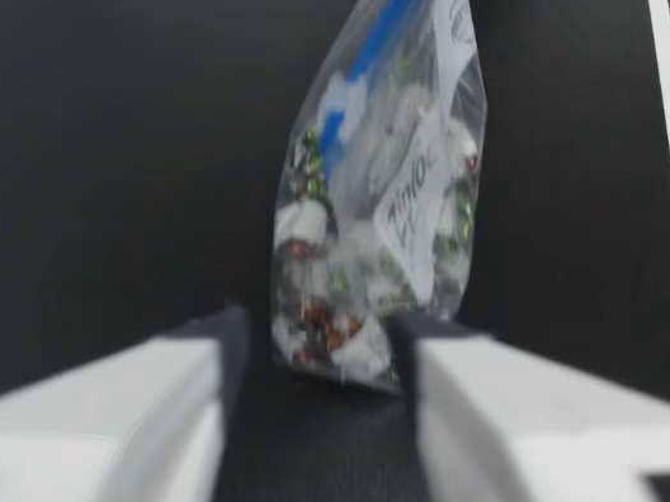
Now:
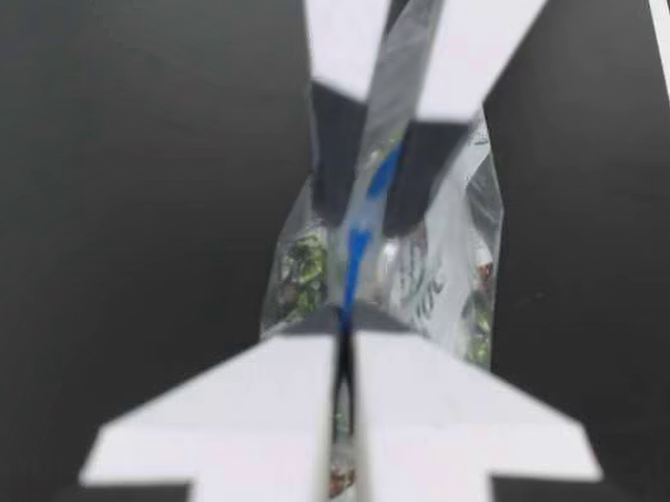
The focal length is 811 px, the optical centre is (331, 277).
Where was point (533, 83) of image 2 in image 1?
[523, 2]
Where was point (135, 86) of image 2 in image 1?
[154, 5]
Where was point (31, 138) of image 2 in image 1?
[61, 52]
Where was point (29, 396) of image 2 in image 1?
[72, 273]
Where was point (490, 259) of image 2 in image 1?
[475, 150]
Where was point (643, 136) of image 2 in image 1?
[624, 51]
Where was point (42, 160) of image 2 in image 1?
[72, 72]
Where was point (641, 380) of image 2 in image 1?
[610, 263]
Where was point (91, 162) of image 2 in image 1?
[117, 74]
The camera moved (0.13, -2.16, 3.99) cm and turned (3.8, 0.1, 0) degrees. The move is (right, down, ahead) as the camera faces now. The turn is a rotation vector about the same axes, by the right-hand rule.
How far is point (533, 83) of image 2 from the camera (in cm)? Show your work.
Match in image 1: (523, 2)
Lens distortion: small
With the camera's turn undone = (523, 2) rotated by (-3.8, -0.1, 0) degrees = (518, 61)
Shift in y = 61 − 83 = -22 px
Pixels from centre = 61 − 277 = -216 px
Depth = (focal length × move down − pixels from centre × move ahead) / shift = (811 × (-2.16) − (-216) × 3.99) / (-22) = (-1751.76 − (-861.84)) / (-22) = -889.92 / (-22) = 40.5 cm
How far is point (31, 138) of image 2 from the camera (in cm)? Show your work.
Match in image 1: (61, 52)
Lens distortion: small
With the camera's turn undone = (61, 52) rotated by (-3.8, -0.1, 0) degrees = (64, 109)
Shift in x = 64 − 31 = 33 px
Pixels from centre = 64 − 331 = -267 px
Depth = (focal length × move right − pixels from centre × move ahead) / shift = (811 × 0.13 − (-267) × 3.99) / 33 = (105.43 − (-1065.33)) / 33 = 1170.76 / 33 = 35.5 cm
